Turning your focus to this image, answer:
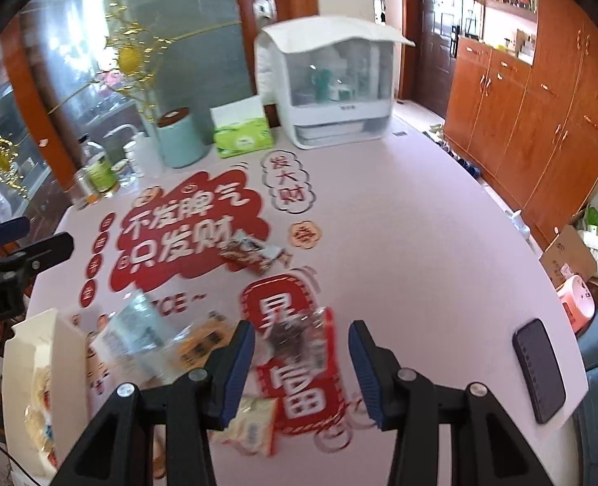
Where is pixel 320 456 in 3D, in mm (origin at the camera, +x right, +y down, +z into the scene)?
(22, 225, 195)

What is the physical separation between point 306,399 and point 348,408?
0.049 metres

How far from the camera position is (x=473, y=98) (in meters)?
1.324

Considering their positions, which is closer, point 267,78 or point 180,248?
point 180,248

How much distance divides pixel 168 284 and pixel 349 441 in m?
0.334

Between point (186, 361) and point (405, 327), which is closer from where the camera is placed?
point (186, 361)

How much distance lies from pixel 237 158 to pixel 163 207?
0.203m

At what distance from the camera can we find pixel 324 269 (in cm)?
34.6

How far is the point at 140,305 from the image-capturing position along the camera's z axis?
30.5cm

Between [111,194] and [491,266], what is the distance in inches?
34.80

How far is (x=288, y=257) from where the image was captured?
0.364 meters

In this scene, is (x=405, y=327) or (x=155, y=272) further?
(x=155, y=272)

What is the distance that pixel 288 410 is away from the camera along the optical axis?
232 mm

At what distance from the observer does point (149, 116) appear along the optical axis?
530mm

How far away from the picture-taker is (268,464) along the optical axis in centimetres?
19.2

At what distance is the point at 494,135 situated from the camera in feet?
4.242

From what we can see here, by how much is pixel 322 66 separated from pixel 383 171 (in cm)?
24.9

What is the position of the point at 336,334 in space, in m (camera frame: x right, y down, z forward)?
(0.045, 0.109, 0.284)

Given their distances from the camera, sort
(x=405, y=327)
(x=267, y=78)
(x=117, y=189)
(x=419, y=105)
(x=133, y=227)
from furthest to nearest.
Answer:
(x=419, y=105)
(x=117, y=189)
(x=267, y=78)
(x=133, y=227)
(x=405, y=327)

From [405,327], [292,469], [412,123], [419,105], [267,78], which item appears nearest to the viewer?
[292,469]

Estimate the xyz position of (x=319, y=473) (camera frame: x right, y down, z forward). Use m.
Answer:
(0.022, 0.242, 0.181)

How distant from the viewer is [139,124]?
53.6 centimetres

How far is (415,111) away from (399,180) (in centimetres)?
256.0
